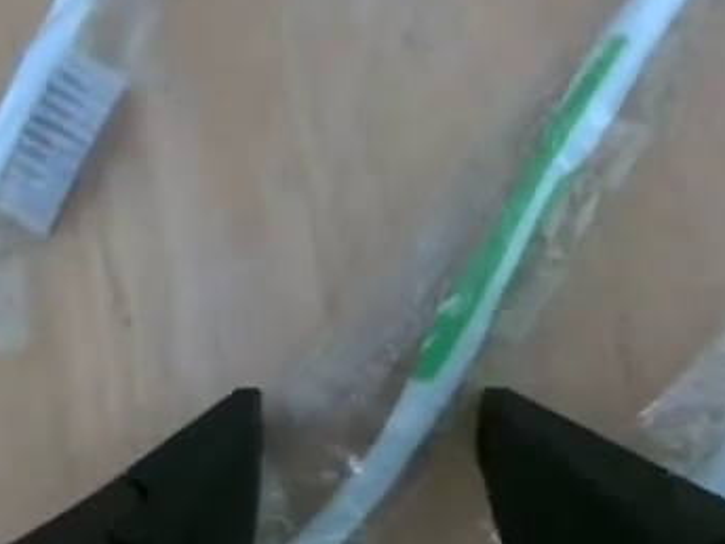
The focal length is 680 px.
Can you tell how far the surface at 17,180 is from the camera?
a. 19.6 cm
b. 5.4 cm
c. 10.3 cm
c
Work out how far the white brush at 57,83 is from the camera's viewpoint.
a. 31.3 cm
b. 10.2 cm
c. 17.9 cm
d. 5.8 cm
b
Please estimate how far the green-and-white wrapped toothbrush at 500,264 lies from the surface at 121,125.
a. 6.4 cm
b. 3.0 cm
a
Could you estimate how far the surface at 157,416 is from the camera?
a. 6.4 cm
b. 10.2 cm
b
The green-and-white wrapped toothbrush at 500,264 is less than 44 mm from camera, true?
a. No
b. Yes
a
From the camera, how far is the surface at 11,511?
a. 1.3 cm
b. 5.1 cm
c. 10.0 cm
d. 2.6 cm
c
